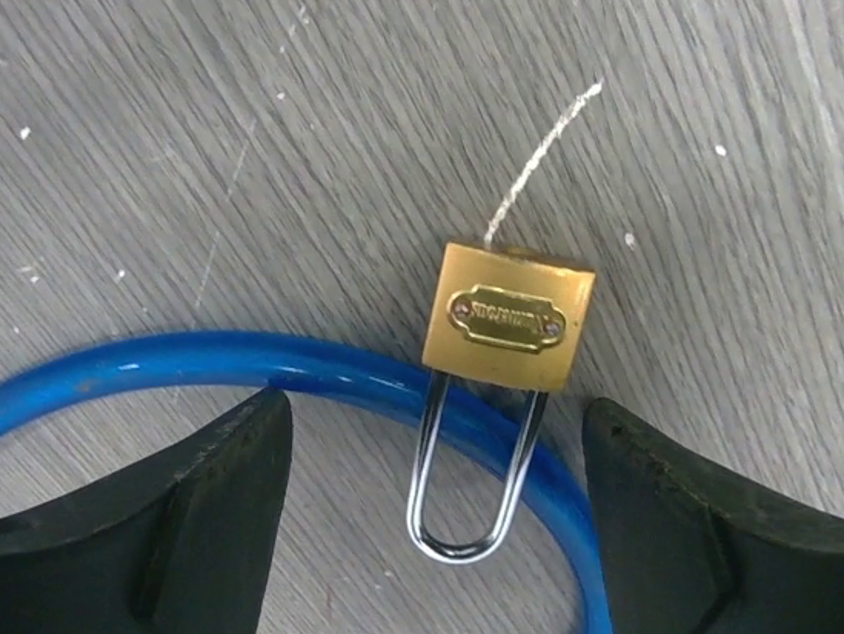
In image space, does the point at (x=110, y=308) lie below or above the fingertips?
Above
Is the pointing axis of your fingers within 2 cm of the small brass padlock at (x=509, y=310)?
No
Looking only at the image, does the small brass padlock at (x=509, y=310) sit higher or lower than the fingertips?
Higher
